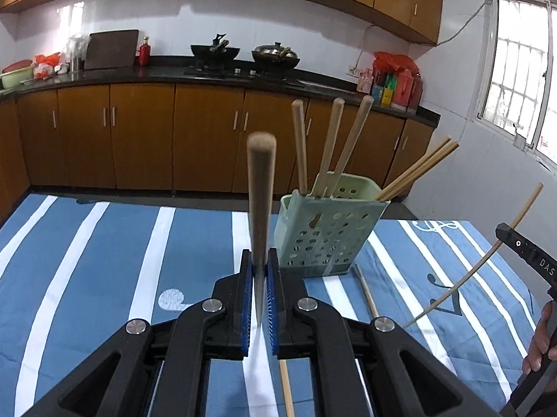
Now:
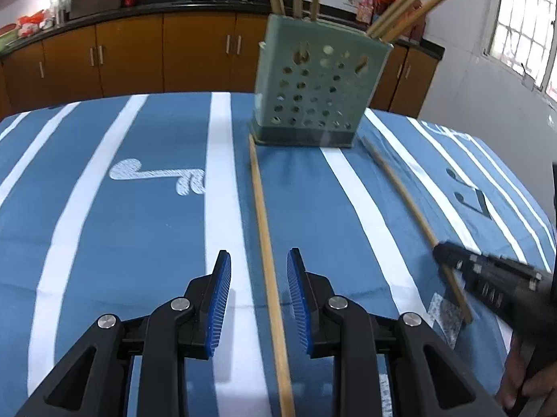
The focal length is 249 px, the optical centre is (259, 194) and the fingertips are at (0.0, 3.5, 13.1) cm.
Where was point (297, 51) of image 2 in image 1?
[313, 220]
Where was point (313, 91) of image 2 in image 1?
[322, 243]
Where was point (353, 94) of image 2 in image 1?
[353, 239]
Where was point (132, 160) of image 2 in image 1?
[175, 291]
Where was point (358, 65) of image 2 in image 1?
[361, 217]
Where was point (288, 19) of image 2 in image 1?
[309, 199]
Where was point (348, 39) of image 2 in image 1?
[355, 205]
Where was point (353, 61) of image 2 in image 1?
[356, 218]
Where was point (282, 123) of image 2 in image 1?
[295, 265]
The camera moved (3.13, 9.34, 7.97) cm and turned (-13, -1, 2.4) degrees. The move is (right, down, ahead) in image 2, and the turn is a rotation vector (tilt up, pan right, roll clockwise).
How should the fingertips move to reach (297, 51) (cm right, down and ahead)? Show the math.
Match in image 1: (313, 220)
Lens distortion: too large to triangulate
Estimated depth ~ 19.8 cm
Right of the camera ~ 3.5 cm
Down from the camera ~ -13.1 cm
From the fingertips = (right, down, depth) - fingertips = (3.5, -13.1, 19.8) - (0.0, 3.5, 13.1) = (3.5, -16.6, 6.7) cm
Would the fingertips close on that exact spot? no
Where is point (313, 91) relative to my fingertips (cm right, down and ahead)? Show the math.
Match in image 1: (322, 243)
Lens distortion: too large to triangulate
Estimated depth ~ 23.3 cm
Right of the camera ~ 5.5 cm
Down from the camera ~ -10.5 cm
From the fingertips = (right, down, depth) - fingertips = (5.5, -10.5, 23.3) - (0.0, 3.5, 13.1) = (5.5, -14.0, 10.2) cm
Would the fingertips close on that exact spot? no
